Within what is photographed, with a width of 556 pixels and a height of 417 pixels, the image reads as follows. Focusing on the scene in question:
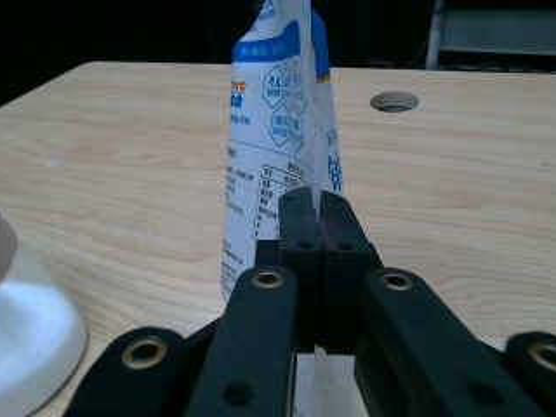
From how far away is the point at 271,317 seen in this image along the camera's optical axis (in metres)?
0.063

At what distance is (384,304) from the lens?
0.216 feet

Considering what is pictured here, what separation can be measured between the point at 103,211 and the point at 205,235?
4.16 inches

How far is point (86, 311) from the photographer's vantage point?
242 millimetres

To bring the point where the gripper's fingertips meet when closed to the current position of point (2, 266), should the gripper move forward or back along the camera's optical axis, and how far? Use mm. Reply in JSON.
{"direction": "forward", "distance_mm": 53}

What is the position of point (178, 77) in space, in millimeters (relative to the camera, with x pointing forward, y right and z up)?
(540, -143, 188)

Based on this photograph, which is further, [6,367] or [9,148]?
[9,148]

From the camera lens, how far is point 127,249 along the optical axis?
0.921ft

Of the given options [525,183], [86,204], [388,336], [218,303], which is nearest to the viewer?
[388,336]

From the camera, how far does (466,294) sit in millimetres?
212

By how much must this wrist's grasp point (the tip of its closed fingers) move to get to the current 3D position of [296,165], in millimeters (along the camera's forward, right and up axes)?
(10, -3, 20)

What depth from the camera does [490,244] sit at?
0.773ft

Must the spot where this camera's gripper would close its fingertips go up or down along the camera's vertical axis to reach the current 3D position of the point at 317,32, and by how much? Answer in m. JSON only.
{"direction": "up", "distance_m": 0.059}

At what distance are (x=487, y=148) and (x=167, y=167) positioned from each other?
0.282 m

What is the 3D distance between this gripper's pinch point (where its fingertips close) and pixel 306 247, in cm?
2.9

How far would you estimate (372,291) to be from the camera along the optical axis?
7.0 centimetres

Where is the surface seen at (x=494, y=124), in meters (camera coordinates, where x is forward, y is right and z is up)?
(0.335, 0.193, 0.075)

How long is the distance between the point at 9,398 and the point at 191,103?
0.359 meters

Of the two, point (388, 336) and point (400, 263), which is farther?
point (400, 263)

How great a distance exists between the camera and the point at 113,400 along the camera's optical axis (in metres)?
0.048

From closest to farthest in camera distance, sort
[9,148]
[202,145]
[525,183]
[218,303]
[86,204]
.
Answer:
[218,303] < [525,183] < [86,204] < [202,145] < [9,148]

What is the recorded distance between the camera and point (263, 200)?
0.133 metres

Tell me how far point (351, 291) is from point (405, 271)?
1.2cm

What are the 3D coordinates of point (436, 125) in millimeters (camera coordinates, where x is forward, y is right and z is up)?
(347, 147, 76)

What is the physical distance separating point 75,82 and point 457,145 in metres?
0.559

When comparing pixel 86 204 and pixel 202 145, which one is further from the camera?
pixel 202 145

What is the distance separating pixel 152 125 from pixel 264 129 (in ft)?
1.136
